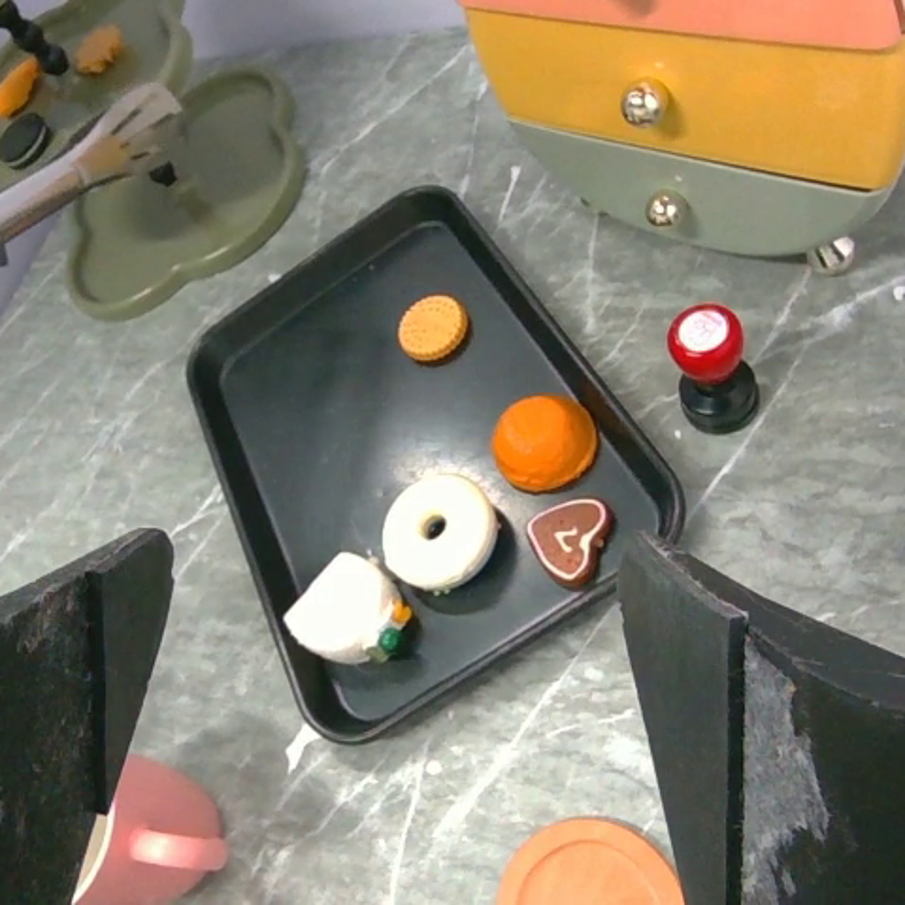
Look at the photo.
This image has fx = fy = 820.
If the orange round pastry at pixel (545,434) were moved across to the opposite side of the gripper, which way would it go in the image, right or left?
1) right 2) left

2

If a scanner read this picture from top to bottom, which of the white doughnut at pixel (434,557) or the round cookie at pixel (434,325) would get scanned last?
1) the round cookie 2) the white doughnut

2

